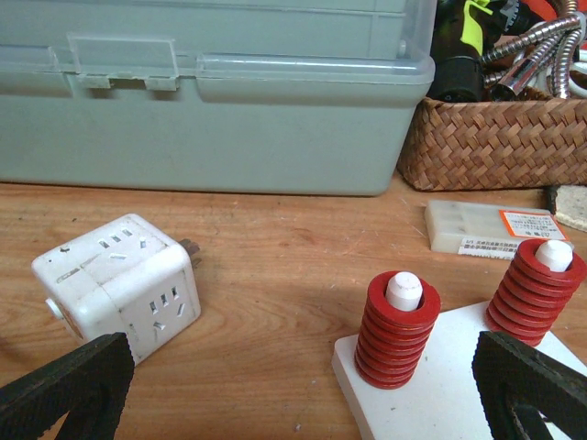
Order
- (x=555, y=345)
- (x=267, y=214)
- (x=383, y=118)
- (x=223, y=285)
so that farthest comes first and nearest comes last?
1. (x=267, y=214)
2. (x=383, y=118)
3. (x=223, y=285)
4. (x=555, y=345)

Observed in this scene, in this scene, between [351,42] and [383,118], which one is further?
[383,118]

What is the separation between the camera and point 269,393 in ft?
0.592

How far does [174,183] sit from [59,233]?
96 mm

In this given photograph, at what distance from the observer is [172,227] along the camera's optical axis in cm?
28.5

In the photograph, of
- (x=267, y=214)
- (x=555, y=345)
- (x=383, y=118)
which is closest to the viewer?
(x=555, y=345)

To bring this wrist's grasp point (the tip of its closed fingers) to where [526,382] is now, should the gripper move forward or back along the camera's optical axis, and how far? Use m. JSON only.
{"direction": "back", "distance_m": 0.023}

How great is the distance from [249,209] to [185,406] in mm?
169

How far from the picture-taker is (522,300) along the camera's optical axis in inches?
6.89

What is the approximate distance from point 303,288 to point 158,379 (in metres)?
0.101

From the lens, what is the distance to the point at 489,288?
0.795 feet

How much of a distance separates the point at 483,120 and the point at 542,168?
8.2 cm

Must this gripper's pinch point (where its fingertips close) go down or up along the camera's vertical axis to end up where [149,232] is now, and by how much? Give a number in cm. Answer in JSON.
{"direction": "up", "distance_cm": 2.9}

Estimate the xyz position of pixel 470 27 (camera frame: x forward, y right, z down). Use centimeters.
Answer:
(32.0, 15.4, -17.8)

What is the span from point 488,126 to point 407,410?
240 mm

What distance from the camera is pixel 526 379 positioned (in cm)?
7.3

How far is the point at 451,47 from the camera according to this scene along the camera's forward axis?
0.306 meters

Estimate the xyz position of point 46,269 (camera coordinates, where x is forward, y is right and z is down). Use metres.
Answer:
(0.166, -0.119, 0.021)

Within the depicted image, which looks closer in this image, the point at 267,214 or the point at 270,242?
the point at 270,242

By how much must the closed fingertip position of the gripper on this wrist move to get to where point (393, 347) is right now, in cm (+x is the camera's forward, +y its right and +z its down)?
(5.3, 3.9, 1.8)

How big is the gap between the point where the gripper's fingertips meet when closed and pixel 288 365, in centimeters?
10.7

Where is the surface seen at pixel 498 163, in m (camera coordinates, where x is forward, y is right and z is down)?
(0.316, 0.177, -0.054)

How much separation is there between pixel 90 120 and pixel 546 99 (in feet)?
1.221

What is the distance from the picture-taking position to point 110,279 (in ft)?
0.536

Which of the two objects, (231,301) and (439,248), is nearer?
(231,301)

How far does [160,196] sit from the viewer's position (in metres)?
0.319

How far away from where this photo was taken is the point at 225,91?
24.9 cm
